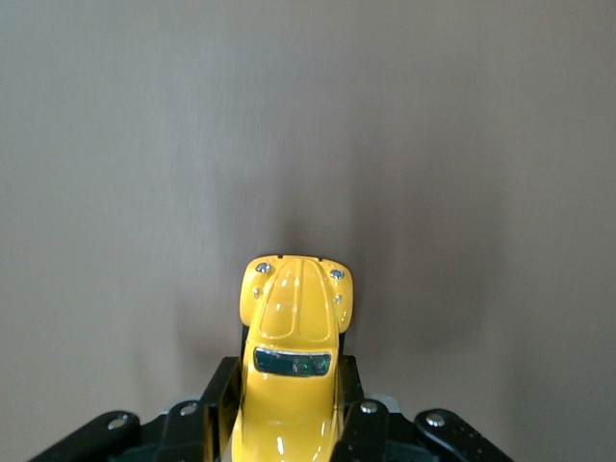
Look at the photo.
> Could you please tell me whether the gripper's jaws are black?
Yes, they are black.
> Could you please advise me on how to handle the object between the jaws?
Please hold it gently by its sides so that its glossy finish isn't scratched.
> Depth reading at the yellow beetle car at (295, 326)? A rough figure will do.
I'd estimate 137 millimeters.
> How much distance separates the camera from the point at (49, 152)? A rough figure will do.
About 157 millimeters.
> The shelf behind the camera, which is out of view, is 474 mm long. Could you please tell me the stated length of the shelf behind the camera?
The shelf behind the camera is stated to be 474 mm long.
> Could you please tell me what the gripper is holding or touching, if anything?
A yellow toy car
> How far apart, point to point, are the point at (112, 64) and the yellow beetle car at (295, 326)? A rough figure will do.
Looks like 133 millimeters.
